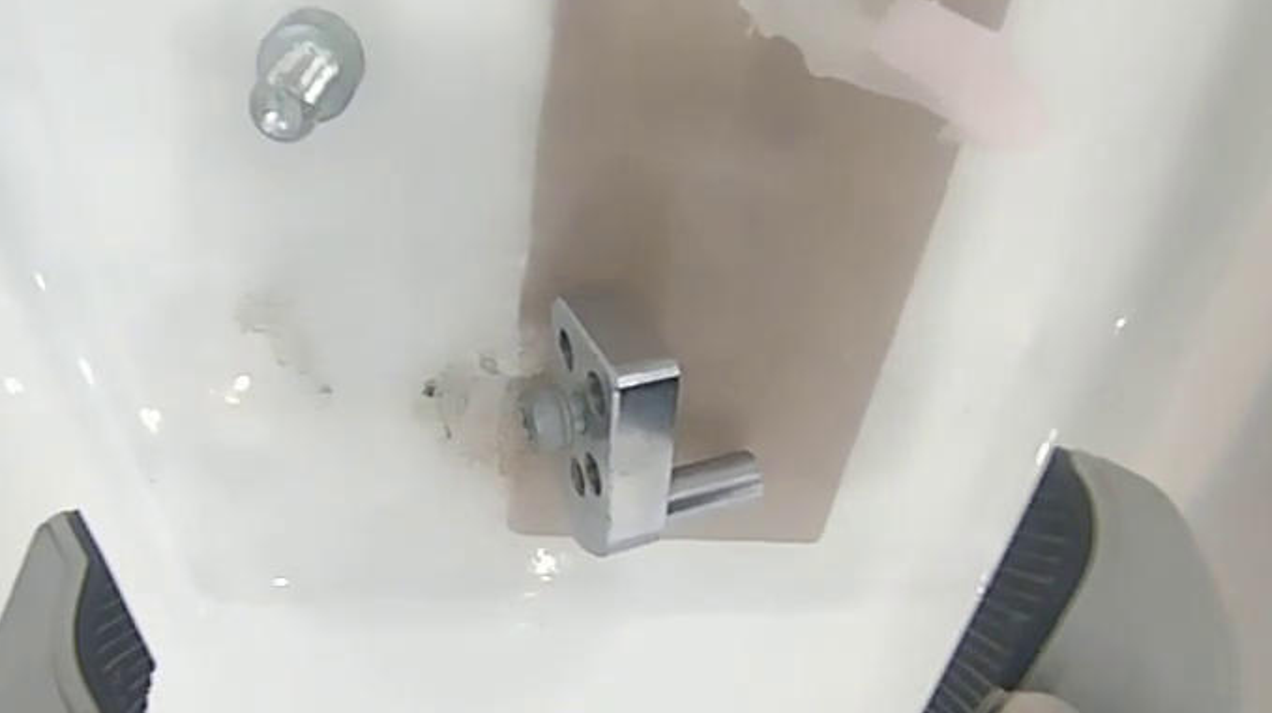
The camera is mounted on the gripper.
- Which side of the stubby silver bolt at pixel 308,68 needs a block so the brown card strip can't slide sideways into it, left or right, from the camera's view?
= right
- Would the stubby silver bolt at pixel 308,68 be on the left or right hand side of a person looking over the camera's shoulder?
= left
